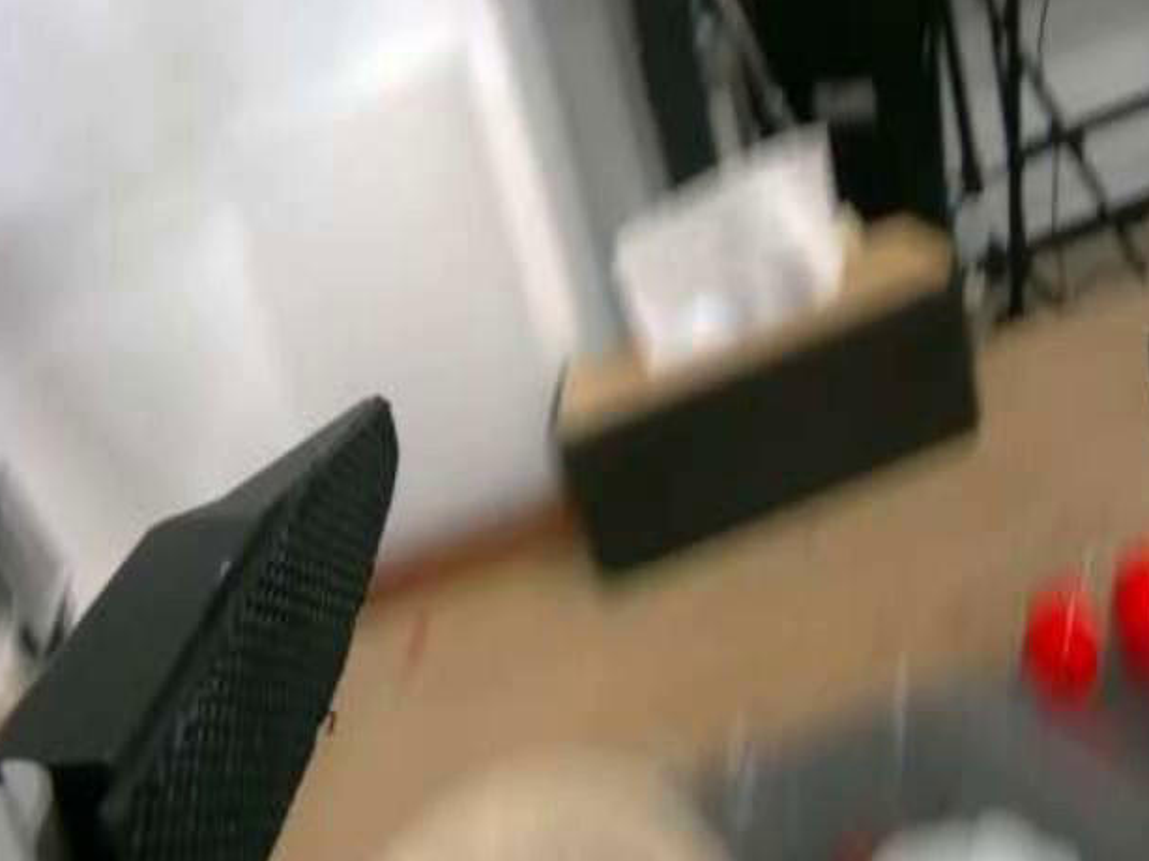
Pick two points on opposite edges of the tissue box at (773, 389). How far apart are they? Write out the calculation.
Physical span ≈ 23.4 cm
Edges: (565, 475), (963, 311)
Span in pixels = √((963 − 565)² + (475 − 311)²) = 430 px
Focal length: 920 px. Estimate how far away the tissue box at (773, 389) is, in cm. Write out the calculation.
Distance = focal length × physical span / span in pixels = 920 × 23.4 / 430 = 50.1 cm
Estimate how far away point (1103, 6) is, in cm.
240.0
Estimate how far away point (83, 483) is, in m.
0.599
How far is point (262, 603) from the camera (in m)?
0.088
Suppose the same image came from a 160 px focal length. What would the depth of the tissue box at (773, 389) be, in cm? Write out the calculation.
Distance = focal length × physical span / span in pixels = 160 × 23.4 / 430 = 8.7 cm
